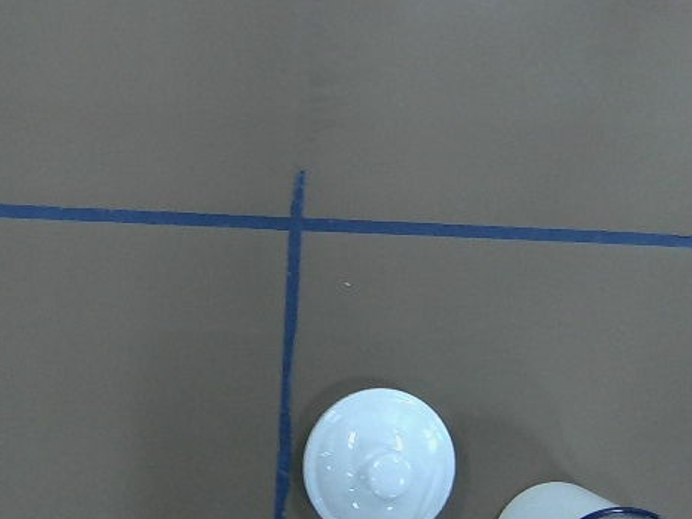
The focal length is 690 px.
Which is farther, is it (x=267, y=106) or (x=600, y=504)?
(x=267, y=106)

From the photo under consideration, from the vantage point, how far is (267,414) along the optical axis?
0.488 m

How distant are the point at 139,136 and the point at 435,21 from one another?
239mm

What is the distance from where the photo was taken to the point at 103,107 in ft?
1.620

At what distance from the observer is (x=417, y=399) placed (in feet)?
1.606

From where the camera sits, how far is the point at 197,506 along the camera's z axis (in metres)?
0.476

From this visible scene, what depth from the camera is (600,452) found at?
1.695ft

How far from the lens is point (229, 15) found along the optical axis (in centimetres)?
51.2

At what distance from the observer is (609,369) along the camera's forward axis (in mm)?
523

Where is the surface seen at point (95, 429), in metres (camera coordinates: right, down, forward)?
(-0.173, 0.117, 0.472)

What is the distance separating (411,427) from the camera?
0.483 m

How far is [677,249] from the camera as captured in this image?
538 millimetres

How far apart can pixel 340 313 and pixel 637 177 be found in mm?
253

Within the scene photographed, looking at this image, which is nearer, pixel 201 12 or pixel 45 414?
pixel 45 414

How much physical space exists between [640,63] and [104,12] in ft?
1.343

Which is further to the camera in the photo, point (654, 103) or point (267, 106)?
point (654, 103)

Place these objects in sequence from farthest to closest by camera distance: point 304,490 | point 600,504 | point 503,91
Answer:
1. point 503,91
2. point 304,490
3. point 600,504

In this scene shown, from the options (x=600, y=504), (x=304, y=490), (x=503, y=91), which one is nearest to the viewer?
(x=600, y=504)

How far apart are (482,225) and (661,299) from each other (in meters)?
0.149

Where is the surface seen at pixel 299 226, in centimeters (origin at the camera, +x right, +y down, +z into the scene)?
(-3.4, -2.4, 50.4)

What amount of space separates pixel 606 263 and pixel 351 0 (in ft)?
0.909

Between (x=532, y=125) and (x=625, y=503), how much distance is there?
11.43 inches

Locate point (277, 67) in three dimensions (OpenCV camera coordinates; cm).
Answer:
(-5.1, -14.2, 51.3)
